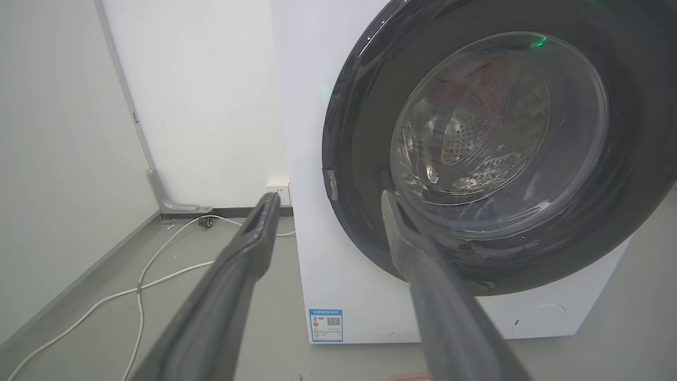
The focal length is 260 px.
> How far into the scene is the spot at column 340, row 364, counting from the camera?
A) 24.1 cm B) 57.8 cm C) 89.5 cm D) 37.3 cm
B
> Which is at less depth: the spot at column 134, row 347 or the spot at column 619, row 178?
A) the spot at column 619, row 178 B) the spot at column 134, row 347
A
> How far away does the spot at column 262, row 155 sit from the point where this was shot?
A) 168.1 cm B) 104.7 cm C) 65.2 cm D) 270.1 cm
B
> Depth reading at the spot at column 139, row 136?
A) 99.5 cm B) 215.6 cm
A
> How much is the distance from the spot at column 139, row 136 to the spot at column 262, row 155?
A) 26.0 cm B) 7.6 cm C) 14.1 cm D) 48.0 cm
D
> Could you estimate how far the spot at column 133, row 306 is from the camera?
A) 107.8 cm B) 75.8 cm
B
